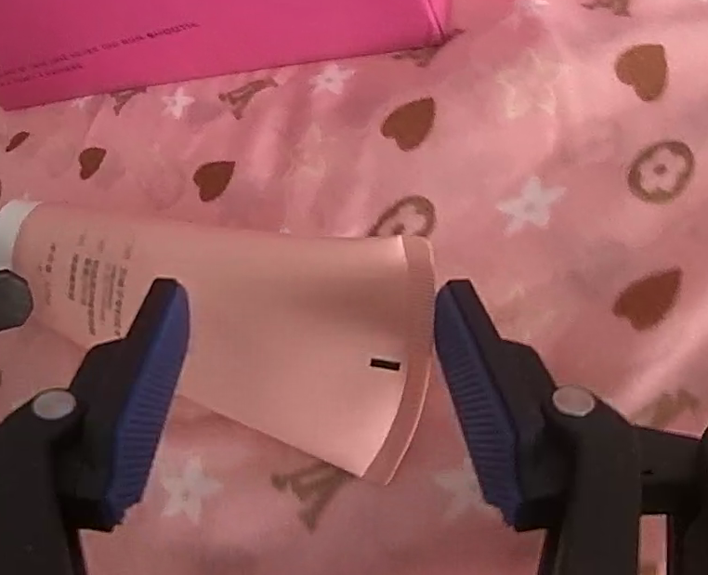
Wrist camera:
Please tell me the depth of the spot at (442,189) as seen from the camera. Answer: 6.4 inches
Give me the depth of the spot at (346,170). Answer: 7.1 inches
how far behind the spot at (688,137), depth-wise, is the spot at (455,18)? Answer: 2.2 inches
